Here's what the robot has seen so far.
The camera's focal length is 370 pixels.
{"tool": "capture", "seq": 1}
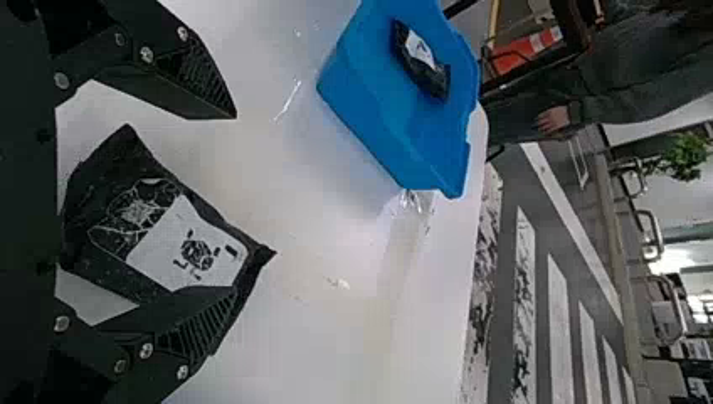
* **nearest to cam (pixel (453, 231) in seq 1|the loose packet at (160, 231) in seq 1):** loose packet at (160, 231) in seq 1
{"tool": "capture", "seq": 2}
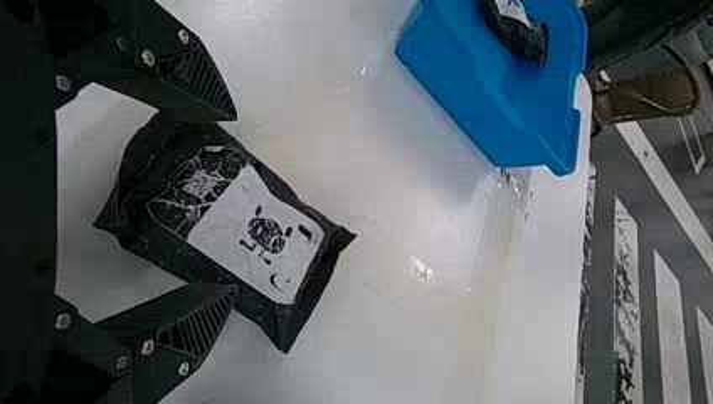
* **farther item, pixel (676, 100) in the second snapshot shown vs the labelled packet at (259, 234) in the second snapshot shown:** pixel (676, 100) in the second snapshot shown
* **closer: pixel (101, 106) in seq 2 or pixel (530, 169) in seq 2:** pixel (101, 106) in seq 2
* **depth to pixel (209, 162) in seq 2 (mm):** 196
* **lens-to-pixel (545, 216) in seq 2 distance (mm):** 474
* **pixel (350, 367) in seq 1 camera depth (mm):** 358
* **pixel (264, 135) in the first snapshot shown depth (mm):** 343
